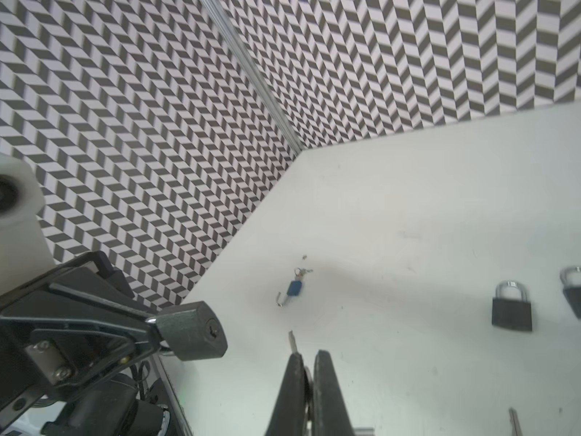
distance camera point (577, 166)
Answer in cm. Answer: 29.3 centimetres
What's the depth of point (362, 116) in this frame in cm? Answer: 66.2 centimetres
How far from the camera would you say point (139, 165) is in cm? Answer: 65.2 centimetres
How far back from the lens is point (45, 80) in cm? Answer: 54.7 centimetres
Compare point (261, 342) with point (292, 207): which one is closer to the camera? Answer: point (261, 342)
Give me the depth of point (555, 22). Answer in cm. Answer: 34.4 centimetres
